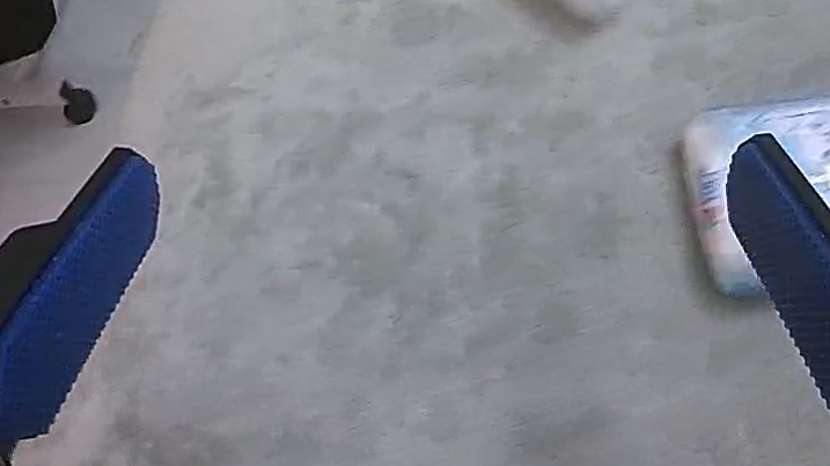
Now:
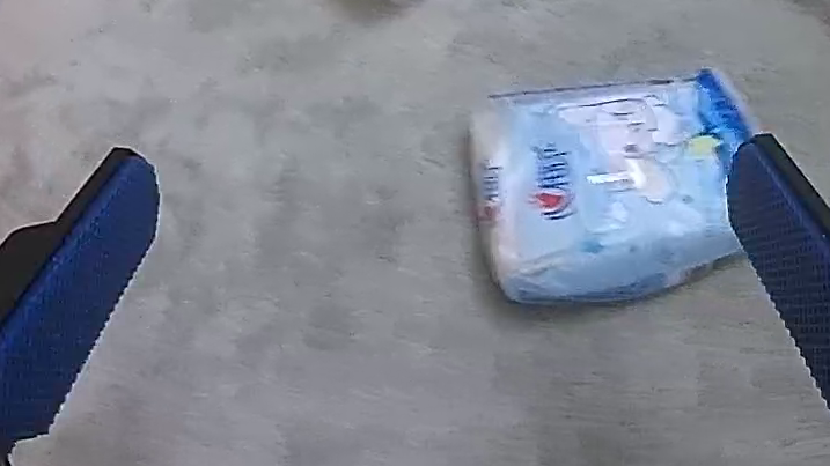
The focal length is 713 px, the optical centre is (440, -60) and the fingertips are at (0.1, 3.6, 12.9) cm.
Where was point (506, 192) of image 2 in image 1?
[722, 195]
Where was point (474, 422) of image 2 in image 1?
[683, 403]
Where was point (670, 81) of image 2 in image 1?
out of view
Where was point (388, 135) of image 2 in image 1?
[602, 146]
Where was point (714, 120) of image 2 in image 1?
out of view
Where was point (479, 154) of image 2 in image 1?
[696, 162]
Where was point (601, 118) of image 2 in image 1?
[801, 127]
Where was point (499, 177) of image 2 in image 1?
[717, 182]
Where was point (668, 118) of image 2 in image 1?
out of view
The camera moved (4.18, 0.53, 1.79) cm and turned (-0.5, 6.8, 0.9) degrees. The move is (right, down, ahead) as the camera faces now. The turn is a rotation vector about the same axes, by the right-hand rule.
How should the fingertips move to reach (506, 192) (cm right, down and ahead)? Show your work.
Same point in image 1: (722, 195)
Lens distortion: too large to triangulate
Depth by eye ~ 16.9 cm
Right of the camera ~ 1.6 cm
Down from the camera ~ 6.3 cm
From the fingertips = (right, down, depth) - fingertips = (1.6, 6.3, 16.9) - (0.1, 3.6, 12.9) = (1.5, 2.7, 4.0) cm
Between the fingers? no
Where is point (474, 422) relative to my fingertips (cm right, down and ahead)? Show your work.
Same point in image 1: (683, 403)
Lens distortion: too large to triangulate
Depth by eye ~ 14.1 cm
Right of the camera ~ 0.8 cm
Down from the camera ~ 11.5 cm
From the fingertips = (right, down, depth) - fingertips = (0.8, 11.5, 14.1) - (0.1, 3.6, 12.9) = (0.7, 7.9, 1.2) cm
Between the fingers? no
